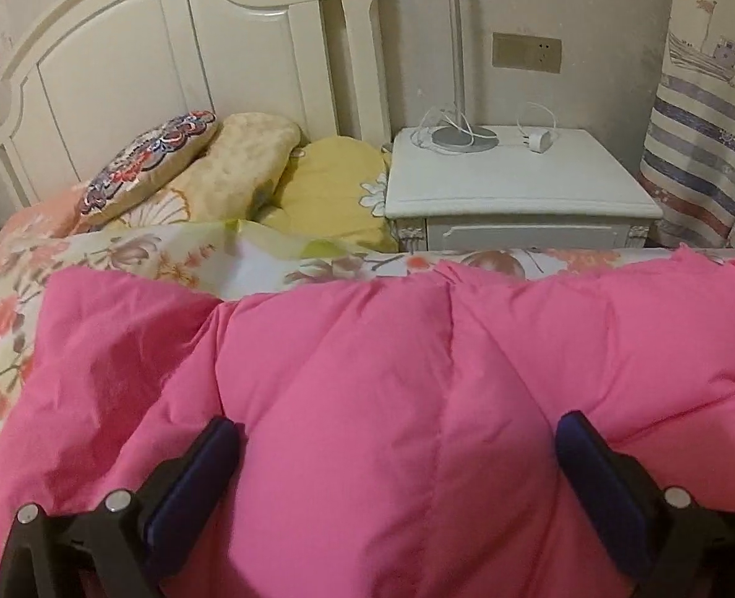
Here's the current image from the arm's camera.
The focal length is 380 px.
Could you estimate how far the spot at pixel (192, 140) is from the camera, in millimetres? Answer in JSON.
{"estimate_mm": 674}
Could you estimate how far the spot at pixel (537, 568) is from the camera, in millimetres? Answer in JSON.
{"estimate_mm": 68}
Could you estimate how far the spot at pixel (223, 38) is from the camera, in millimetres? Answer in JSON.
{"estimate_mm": 720}
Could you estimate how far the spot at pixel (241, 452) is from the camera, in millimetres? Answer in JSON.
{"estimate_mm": 97}
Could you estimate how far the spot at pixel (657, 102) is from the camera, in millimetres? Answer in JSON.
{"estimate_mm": 548}
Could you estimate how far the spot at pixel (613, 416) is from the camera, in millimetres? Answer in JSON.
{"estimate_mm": 92}
